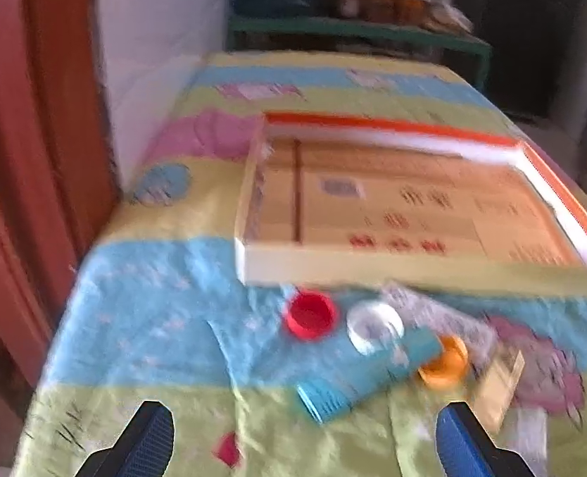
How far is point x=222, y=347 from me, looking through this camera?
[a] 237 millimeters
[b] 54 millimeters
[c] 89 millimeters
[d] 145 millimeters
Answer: a
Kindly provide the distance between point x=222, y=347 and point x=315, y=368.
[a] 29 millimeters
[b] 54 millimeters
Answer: b
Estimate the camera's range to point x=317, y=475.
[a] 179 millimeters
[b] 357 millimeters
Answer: a
